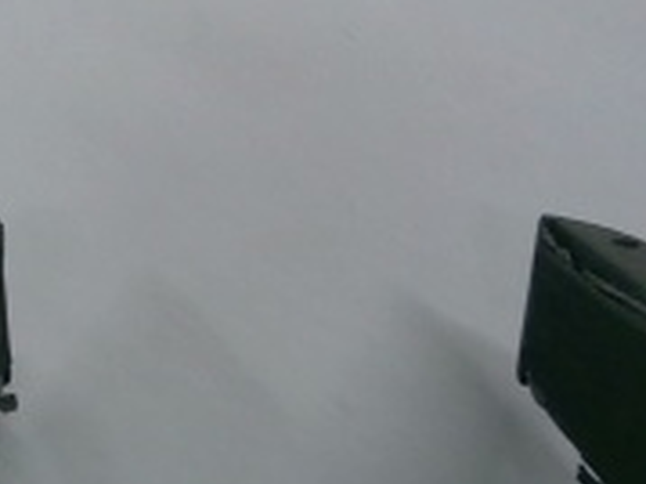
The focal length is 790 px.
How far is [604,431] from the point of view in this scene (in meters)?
0.090

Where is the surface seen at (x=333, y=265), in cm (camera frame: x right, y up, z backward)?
(0.1, -0.4, -14.3)

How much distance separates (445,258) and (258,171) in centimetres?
3.8

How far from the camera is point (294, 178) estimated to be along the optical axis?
151 mm

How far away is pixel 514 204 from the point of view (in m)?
0.155

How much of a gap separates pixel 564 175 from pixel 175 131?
7.6cm

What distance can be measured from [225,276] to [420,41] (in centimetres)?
7.1

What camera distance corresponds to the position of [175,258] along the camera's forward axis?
0.456ft

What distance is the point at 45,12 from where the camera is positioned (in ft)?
0.537

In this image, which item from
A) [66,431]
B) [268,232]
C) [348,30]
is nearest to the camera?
[66,431]

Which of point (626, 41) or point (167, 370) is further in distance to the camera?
point (626, 41)

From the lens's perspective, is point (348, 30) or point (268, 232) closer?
point (268, 232)

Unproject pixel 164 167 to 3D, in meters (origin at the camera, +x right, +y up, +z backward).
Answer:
(-0.031, 0.014, -0.148)

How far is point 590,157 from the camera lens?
16.3cm

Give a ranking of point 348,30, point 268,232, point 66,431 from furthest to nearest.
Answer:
1. point 348,30
2. point 268,232
3. point 66,431

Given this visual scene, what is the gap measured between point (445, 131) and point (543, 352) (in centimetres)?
7.0

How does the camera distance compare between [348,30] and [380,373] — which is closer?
[380,373]

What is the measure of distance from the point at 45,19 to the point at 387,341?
9.9cm

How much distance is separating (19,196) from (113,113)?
0.084ft

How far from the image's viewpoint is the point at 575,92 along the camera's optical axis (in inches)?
6.74

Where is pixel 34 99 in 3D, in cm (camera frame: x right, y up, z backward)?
(-5.8, 2.9, -15.2)

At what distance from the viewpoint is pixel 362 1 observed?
17.6cm

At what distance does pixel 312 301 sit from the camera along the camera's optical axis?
0.457 ft
